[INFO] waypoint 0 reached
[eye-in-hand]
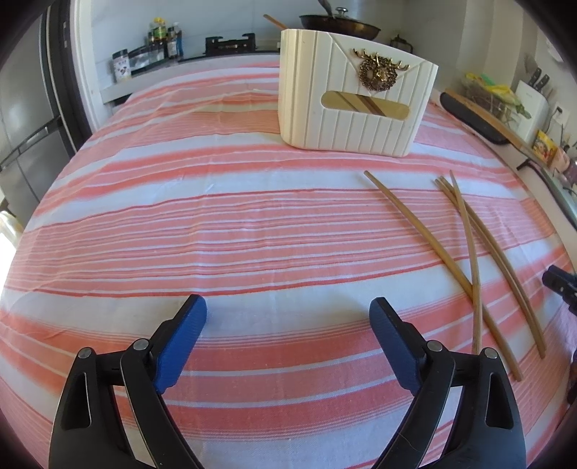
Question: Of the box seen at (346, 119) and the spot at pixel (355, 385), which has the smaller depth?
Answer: the spot at pixel (355, 385)

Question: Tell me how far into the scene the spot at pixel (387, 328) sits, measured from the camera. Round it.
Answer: roughly 9 cm

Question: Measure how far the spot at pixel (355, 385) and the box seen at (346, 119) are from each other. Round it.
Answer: roughly 22 cm

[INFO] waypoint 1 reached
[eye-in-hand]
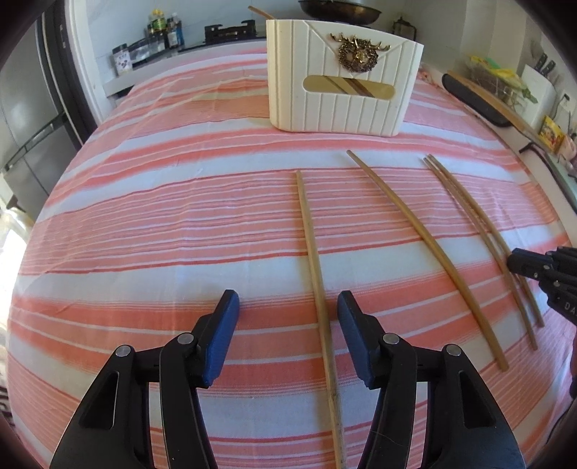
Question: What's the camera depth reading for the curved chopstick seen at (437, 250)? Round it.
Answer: roughly 14 cm

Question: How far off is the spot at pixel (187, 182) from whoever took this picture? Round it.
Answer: roughly 18 cm

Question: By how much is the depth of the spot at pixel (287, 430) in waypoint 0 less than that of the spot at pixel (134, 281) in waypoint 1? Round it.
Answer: 5 cm

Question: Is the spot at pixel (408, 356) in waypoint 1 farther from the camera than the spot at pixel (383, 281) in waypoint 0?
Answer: no

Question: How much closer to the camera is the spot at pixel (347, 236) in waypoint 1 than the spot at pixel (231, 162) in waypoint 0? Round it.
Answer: 5 cm

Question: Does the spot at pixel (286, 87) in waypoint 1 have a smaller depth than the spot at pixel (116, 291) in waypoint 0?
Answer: no

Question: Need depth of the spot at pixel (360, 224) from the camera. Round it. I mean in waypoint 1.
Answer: roughly 15 cm

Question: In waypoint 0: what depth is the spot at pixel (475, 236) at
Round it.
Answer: roughly 16 cm

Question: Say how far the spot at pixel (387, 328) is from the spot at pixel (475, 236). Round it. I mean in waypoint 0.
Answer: roughly 16 cm

